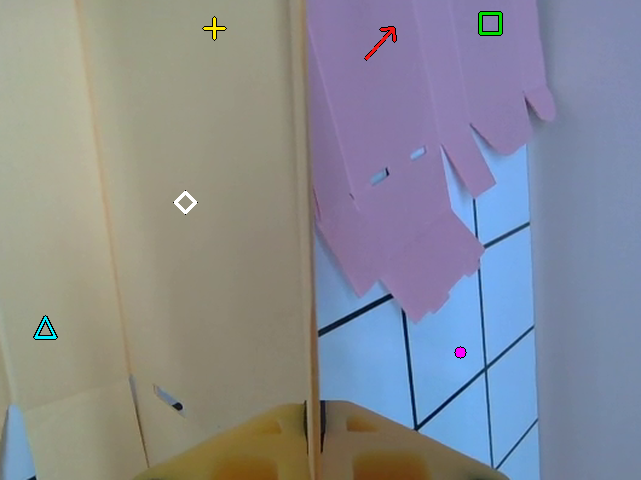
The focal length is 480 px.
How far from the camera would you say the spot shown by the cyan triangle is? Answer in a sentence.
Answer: The distance between the lens and the spot shown by the cyan triangle is 156 mm.
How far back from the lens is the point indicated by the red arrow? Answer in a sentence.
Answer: Looking through the camera, the point indicated by the red arrow is about 283 mm away.
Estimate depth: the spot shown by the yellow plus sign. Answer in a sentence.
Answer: The spot shown by the yellow plus sign has a depth from the camera of 124 mm.
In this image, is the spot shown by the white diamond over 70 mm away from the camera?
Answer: yes
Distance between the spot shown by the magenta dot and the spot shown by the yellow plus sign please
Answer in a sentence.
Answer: The actual distance between the spot shown by the magenta dot and the spot shown by the yellow plus sign is close to 302 mm.
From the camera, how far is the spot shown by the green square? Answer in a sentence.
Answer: The z-distance from the camera to the spot shown by the green square is 363 mm.
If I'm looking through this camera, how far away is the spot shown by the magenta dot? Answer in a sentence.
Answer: In camera coordinates, the spot shown by the magenta dot has a depth of 358 mm.
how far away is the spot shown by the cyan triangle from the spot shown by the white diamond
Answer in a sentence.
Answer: The straight-line distance between the spot shown by the white diamond and the spot shown by the cyan triangle is 68 mm.
